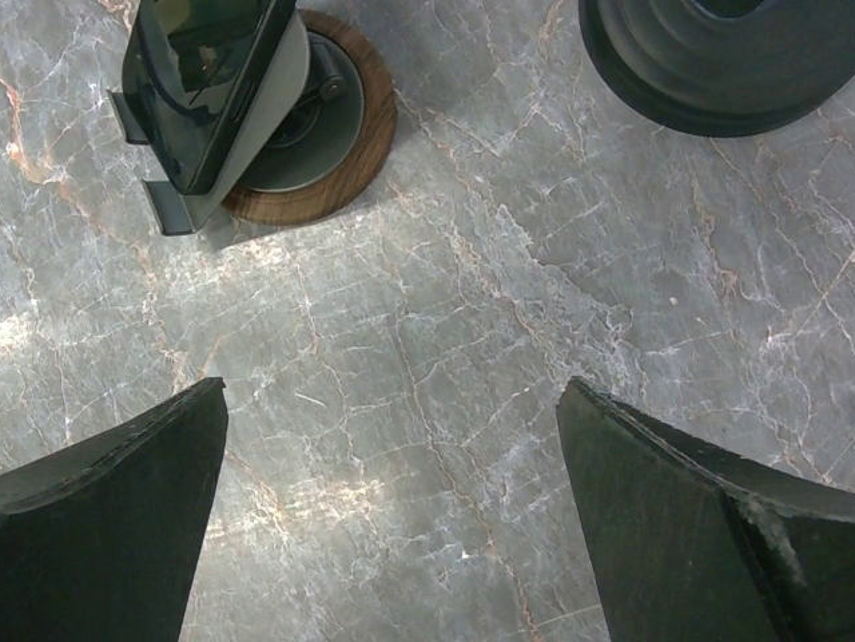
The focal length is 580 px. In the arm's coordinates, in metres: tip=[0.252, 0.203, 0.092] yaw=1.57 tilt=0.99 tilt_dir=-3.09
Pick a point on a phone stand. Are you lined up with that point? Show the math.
Phone stand: pixel (307, 154)
Going straight down, the gripper lands at: (412, 384)
Error right in the image ≈ -0.041 m
Error up in the image ≈ 0.094 m
Image right, in the arm's axes = (cos(yaw), sin(yaw)) = (cos(1.57), sin(1.57)) = (0.001, 1.000)
Image up, in the arm's axes = (-sin(yaw), cos(yaw)) = (-1.000, 0.001)
Move = error right × image right + error up × image up = -0.041 × (0.001, 1.000) + 0.094 × (-1.000, 0.001) = (-0.094, -0.041) m
Goal = tip + move = (0.252, 0.203) + (-0.094, -0.041) = (0.158, 0.162) m
Distance to move = √((-0.094)² + (-0.041)²) = 0.103 m
Lined up (within 0.02 m)? 0.103 ≥ 0.02, so no
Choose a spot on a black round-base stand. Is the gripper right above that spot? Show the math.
Black round-base stand: pixel (720, 67)
Going straight down, the gripper lands at: (412, 384)
Error right in the image ≈ 0.118 m
Error up in the image ≈ 0.118 m
Image right, in the arm's axes = (cos(yaw), sin(yaw)) = (cos(1.57), sin(1.57)) = (0.001, 1.000)
Image up, in the arm's axes = (-sin(yaw), cos(yaw)) = (-1.000, 0.001)
Move = error right × image right + error up × image up = 0.118 × (0.001, 1.000) + 0.118 × (-1.000, 0.001) = (-0.118, 0.118) m
Goal = tip + move = (0.252, 0.203) + (-0.118, 0.118) = (0.134, 0.321) m
Distance to move = √((-0.118)² + 0.118²) = 0.167 m
Lined up (within 0.02 m)? 0.167 ≥ 0.02, so no
